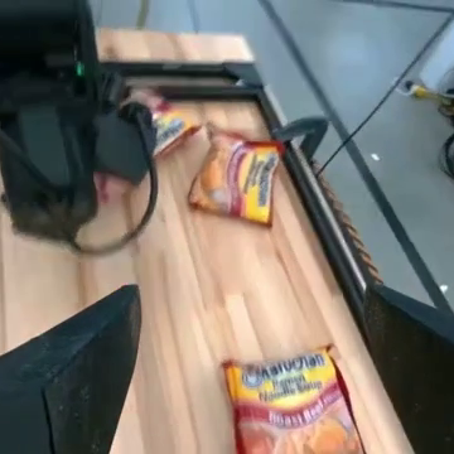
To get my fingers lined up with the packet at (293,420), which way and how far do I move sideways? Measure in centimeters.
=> Approximately 6.1 centimeters to the right.
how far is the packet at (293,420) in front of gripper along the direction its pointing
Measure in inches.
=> 8.1 inches more.
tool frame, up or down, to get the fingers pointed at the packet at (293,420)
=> It's down in the gripper's frame.
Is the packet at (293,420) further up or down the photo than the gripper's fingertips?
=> In the photo, the packet at (293,420) appears further down.
